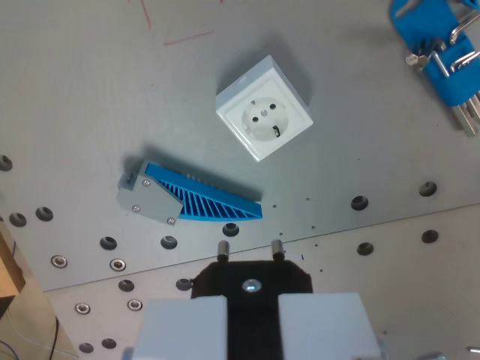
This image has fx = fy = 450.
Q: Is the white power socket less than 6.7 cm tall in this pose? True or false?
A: True.
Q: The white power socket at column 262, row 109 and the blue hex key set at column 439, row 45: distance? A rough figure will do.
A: Estimated: 16 cm.
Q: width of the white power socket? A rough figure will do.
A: 6 cm
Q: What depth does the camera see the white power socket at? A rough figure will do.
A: About 39 cm from the camera.
